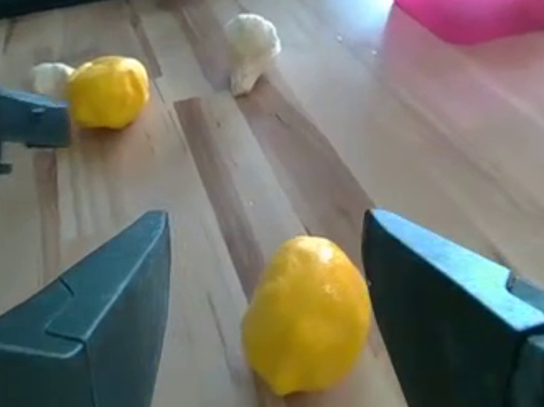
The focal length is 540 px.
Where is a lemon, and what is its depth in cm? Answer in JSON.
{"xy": [307, 310], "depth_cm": 20.5}
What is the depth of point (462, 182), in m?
0.314
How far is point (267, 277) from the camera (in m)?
0.221
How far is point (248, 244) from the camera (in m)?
0.290
